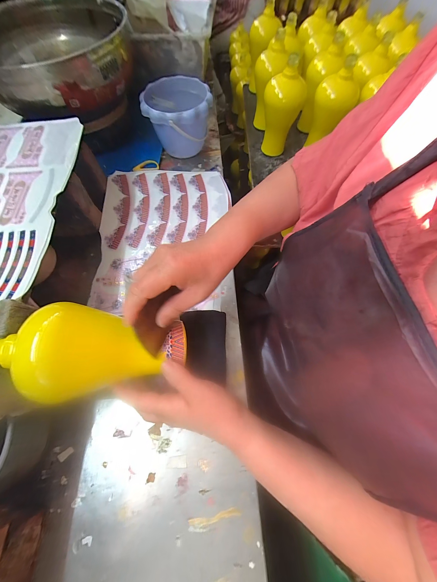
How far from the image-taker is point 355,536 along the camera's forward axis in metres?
0.202

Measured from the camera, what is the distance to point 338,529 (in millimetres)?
206

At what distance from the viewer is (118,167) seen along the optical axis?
1.857 feet

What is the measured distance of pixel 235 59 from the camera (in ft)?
3.968

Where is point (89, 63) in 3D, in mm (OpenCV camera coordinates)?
(-228, -403, 377)

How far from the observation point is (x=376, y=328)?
167 millimetres

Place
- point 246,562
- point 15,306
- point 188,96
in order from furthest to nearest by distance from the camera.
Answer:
point 188,96
point 246,562
point 15,306

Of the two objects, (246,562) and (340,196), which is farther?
(246,562)

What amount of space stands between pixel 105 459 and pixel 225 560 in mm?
200

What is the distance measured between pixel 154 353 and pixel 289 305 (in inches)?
6.58

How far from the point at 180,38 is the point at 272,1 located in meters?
0.357

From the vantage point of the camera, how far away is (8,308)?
0.233 meters

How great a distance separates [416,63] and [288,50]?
674 millimetres

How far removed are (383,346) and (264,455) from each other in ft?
0.558

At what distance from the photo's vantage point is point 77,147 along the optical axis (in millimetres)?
376

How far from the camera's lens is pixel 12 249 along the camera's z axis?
0.292 metres

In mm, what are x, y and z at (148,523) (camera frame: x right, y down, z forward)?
(-91, 304, 278)

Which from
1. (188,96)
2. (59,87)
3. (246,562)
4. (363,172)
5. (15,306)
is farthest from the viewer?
(188,96)

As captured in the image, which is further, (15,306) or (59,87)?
(59,87)

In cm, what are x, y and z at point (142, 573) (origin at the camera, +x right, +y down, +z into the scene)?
(-9.2, 34.5, 26.1)

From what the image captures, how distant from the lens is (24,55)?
584 mm

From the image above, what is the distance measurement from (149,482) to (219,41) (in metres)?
2.619

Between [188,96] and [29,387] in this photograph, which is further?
[188,96]
